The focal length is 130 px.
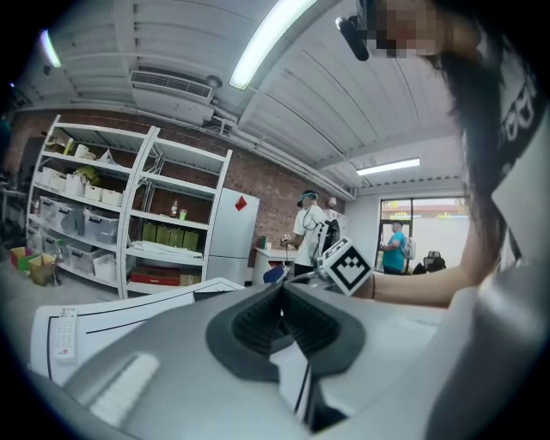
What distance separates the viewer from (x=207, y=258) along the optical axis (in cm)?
137.8

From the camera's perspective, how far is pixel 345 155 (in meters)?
2.288

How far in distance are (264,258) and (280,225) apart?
88.5 centimetres

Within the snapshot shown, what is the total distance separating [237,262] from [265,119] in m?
2.316

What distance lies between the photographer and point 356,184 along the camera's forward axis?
11.717 ft

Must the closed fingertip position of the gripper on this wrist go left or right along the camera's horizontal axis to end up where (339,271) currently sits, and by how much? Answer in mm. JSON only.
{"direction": "right", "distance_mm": 85}

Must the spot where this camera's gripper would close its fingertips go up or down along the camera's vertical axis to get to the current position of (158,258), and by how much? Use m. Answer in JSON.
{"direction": "down", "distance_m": 0.367}

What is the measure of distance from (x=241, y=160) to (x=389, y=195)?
4.122m

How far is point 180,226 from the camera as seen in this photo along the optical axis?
5.174ft

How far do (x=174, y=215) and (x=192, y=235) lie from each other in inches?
13.70

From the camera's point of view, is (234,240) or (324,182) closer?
(234,240)

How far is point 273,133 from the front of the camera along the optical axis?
87.42 inches

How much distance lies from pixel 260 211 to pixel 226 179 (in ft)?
2.870

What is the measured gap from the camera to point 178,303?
1.167ft

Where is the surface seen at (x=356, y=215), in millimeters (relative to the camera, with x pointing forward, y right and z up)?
(3828, 2556, 148)

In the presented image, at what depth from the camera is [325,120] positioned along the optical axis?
1690 mm

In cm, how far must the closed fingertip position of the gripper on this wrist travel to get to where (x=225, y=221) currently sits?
156.7

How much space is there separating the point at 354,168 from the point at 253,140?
7.973 feet

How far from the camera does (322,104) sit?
4.617 feet

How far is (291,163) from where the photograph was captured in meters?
2.519

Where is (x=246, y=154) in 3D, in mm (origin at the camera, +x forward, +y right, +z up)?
(2301, -597, 1263)

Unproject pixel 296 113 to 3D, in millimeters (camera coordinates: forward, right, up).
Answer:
(1663, 290, 1656)

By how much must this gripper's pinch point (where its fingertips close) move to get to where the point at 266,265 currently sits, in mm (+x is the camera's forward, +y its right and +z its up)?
(1911, -176, -678)

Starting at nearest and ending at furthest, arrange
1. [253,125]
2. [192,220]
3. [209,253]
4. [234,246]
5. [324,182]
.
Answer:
[209,253], [234,246], [192,220], [253,125], [324,182]

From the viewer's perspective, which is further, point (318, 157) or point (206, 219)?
point (318, 157)

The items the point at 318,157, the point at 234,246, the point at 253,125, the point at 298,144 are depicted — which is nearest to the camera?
the point at 234,246

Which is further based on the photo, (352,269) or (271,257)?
(271,257)
